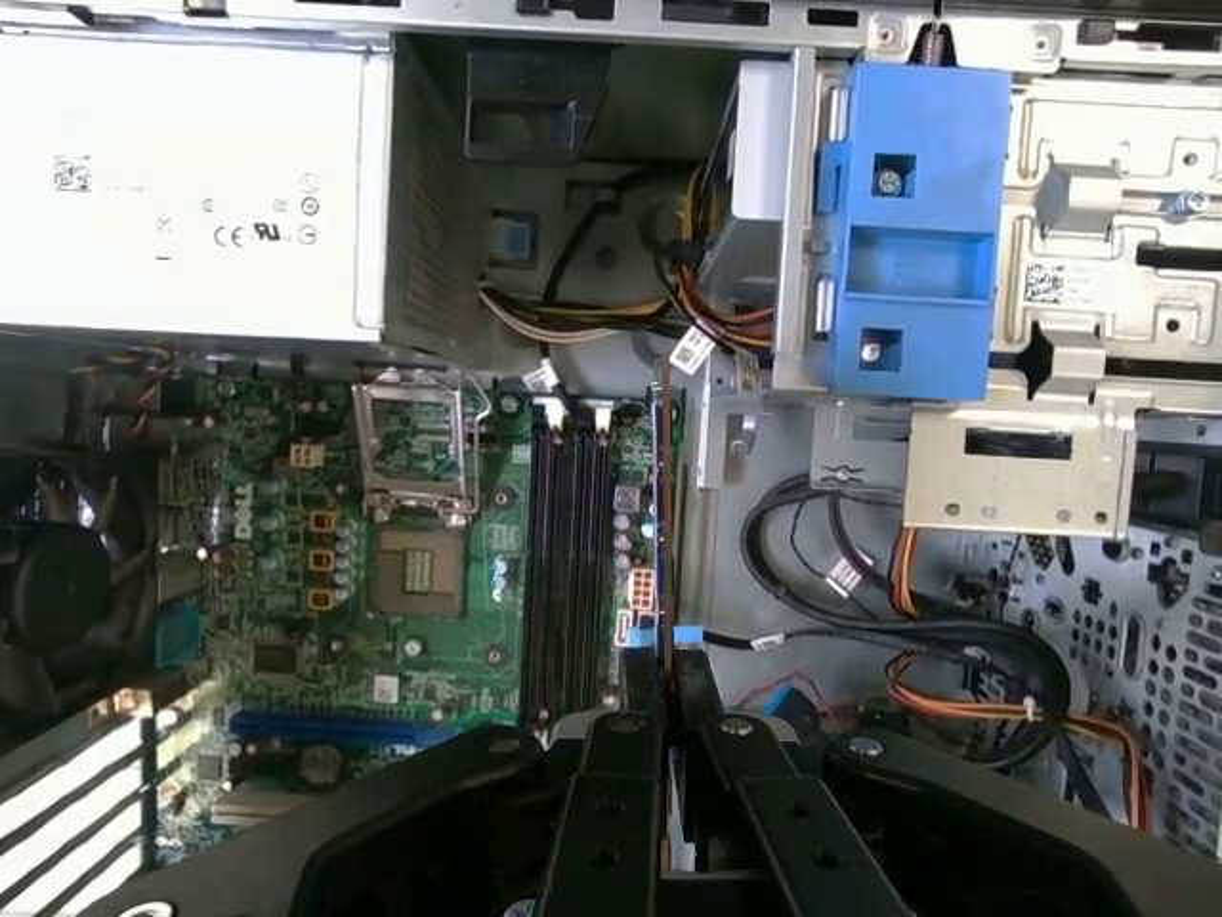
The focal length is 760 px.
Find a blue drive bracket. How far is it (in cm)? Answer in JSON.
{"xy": [909, 182], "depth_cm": 19.0}
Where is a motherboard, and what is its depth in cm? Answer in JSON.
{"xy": [430, 574], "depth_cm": 35.1}
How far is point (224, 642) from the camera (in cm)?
35.6
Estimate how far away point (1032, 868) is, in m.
0.086
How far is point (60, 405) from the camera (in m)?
0.276
